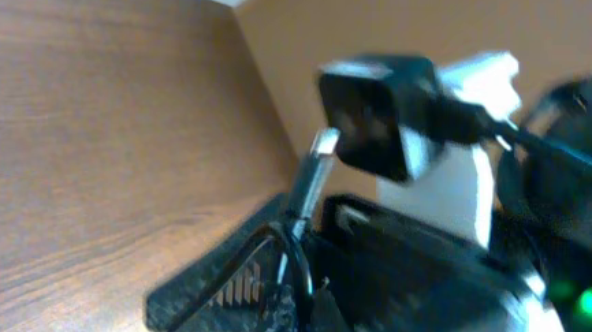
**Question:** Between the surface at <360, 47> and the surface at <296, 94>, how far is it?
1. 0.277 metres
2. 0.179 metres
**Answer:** 2. 0.179 metres

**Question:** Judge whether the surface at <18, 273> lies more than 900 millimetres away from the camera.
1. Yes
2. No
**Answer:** 2. No

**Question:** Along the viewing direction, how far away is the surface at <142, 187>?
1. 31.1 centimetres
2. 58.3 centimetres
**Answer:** 2. 58.3 centimetres

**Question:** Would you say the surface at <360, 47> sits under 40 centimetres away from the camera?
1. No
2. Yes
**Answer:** 1. No

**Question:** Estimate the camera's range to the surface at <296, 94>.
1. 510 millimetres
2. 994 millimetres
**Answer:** 2. 994 millimetres

